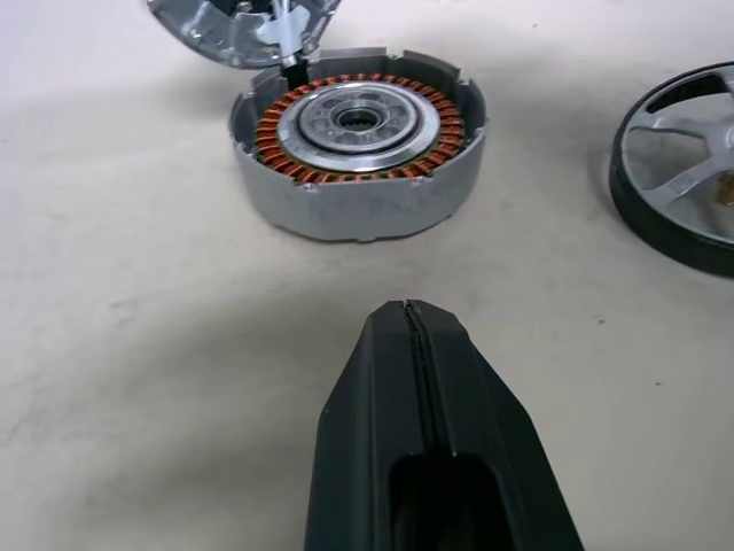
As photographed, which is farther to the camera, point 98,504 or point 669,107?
point 669,107

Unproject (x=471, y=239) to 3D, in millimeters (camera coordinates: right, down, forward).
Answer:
(37, -13, 159)

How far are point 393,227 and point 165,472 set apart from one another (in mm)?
96

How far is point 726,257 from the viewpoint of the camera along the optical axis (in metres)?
0.132

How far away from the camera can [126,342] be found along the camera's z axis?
13.7 cm

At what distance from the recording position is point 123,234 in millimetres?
167

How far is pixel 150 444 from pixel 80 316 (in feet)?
0.179

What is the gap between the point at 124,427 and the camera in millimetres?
120

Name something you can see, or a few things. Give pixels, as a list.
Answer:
- spoked rotor (686, 171)

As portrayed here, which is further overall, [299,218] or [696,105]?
[696,105]

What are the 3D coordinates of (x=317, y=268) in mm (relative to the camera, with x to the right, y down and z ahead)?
(-16, -2, 153)

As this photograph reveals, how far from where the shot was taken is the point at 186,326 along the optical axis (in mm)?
140

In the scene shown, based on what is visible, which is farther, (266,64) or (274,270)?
(266,64)

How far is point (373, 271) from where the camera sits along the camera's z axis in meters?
0.151

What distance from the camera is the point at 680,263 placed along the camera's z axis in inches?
5.81

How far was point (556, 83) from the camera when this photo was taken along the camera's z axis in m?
0.223

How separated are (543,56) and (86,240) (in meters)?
0.237

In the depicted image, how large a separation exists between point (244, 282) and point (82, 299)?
0.054 metres
